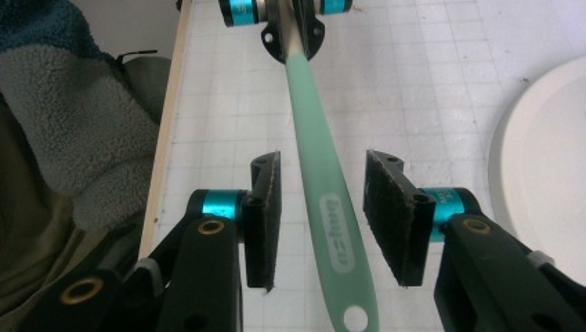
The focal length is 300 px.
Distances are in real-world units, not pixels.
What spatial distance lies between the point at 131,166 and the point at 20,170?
0.117m

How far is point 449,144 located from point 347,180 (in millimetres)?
73

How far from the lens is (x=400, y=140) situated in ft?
0.668

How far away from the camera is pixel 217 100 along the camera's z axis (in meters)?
0.228

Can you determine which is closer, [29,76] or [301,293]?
[301,293]

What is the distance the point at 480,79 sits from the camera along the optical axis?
0.216 meters

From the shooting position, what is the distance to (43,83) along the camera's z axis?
0.763 feet

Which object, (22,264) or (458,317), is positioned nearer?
(458,317)

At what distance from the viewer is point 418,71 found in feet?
0.730

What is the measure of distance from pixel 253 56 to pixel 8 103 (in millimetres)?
196

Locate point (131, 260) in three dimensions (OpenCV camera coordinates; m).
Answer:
(-0.160, 0.095, 0.296)

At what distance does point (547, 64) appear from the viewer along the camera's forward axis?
21.6 cm

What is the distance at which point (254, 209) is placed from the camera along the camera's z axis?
0.074 meters

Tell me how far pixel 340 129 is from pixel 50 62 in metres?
0.237

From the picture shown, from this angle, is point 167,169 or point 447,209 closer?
point 447,209

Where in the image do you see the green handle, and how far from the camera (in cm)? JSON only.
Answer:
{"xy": [325, 208], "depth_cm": 9.6}

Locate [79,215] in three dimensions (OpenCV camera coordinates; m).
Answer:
(-0.172, 0.040, 0.240)

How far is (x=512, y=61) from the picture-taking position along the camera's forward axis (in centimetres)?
21.9
